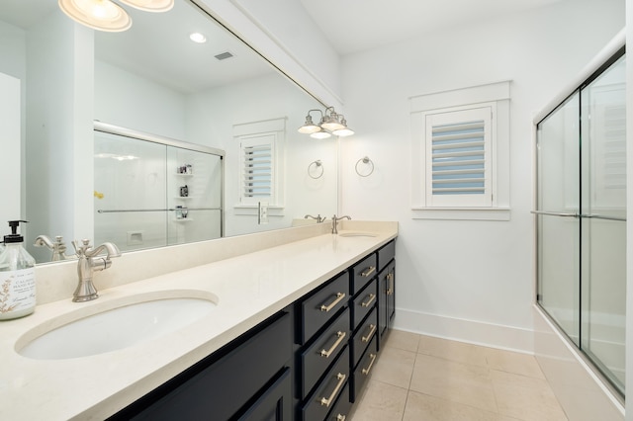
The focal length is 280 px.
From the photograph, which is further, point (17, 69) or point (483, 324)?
point (483, 324)

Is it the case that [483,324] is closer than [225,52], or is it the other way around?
[225,52]

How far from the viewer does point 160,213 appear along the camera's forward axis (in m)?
1.12

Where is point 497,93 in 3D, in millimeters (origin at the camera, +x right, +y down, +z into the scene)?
(1440, -930, 2207)

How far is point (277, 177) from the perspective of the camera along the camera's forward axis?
6.36ft

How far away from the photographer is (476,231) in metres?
2.30

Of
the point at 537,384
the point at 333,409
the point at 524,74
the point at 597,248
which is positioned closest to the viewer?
the point at 333,409

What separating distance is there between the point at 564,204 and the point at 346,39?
213 cm

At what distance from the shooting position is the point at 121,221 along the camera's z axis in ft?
3.23

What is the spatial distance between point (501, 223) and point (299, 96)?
1.90 metres

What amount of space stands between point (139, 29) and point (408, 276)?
97.5 inches

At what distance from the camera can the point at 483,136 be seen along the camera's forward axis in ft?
7.41

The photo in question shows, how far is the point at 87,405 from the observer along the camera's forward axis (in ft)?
1.20

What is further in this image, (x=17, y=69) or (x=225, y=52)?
(x=225, y=52)

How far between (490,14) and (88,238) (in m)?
2.97

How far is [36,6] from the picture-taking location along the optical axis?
769 millimetres

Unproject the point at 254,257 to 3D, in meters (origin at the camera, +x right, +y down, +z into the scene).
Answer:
(-0.33, 0.25, 1.48)

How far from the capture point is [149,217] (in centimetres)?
107

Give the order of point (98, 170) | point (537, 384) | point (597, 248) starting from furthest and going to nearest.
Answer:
point (537, 384) > point (597, 248) > point (98, 170)

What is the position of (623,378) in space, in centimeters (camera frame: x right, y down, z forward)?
(127, 69, 115)

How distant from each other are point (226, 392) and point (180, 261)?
2.31 ft

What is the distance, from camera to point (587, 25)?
1989mm

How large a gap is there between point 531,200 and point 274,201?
6.41 ft
